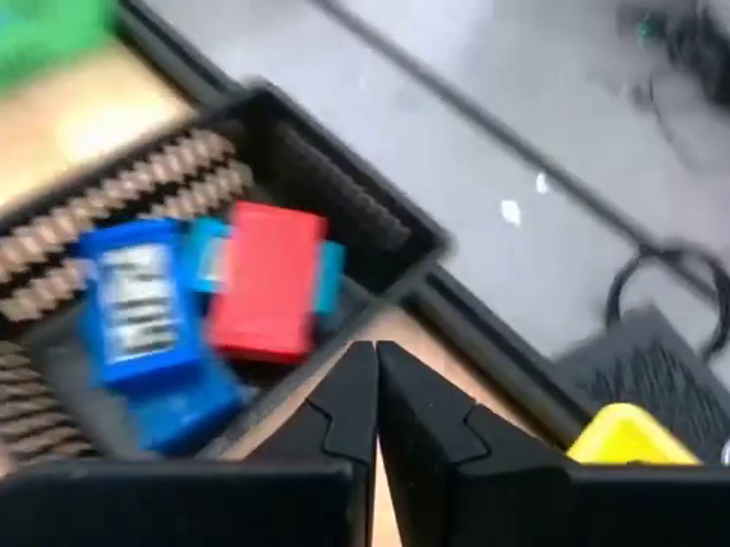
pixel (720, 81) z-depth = 1.82 m
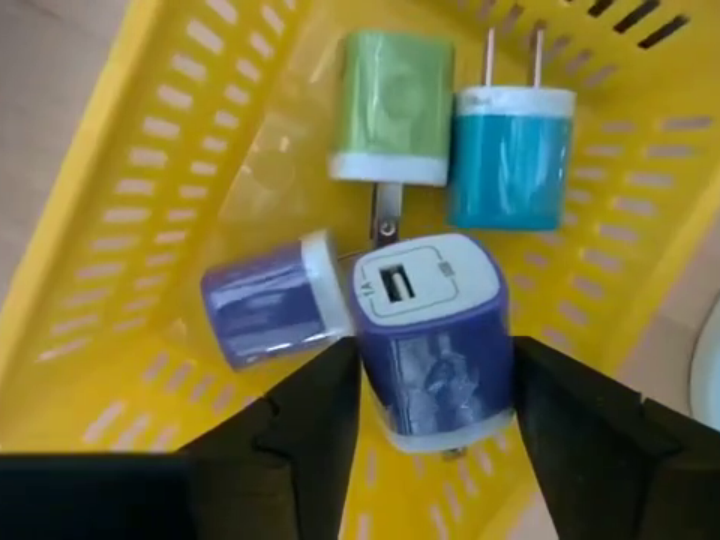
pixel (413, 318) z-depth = 0.09 m
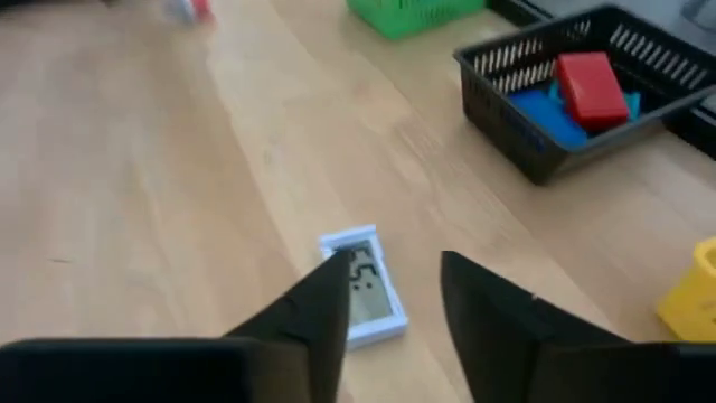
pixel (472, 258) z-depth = 0.22 m
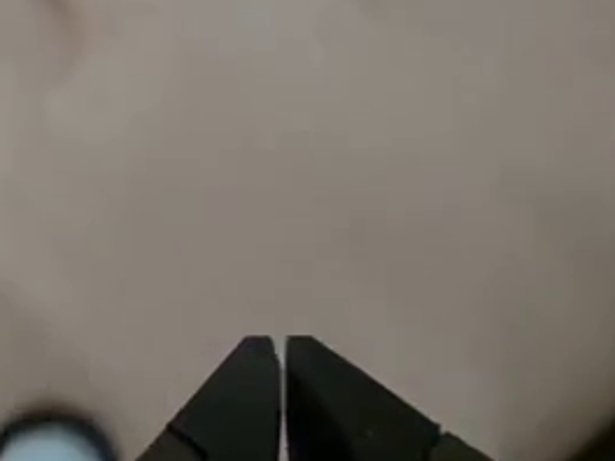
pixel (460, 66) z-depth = 0.25 m
